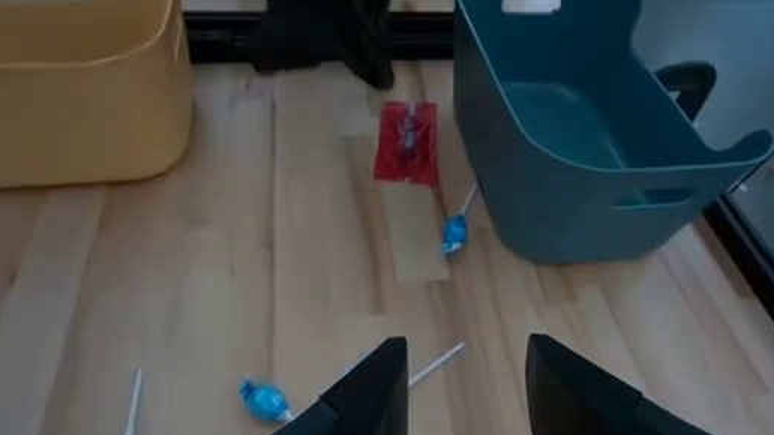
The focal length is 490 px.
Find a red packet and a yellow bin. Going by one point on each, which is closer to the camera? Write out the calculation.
Red packet: pixel (407, 156), depth ≈ 46.0 cm
Yellow bin: pixel (60, 77), depth ≈ 31.3 cm
Compare the depths: 31.3 < 46.0
Closer: yellow bin
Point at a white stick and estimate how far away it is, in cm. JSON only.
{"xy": [446, 357], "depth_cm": 34.2}
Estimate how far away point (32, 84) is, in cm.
31.4
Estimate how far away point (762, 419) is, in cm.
33.5
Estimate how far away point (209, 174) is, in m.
0.43
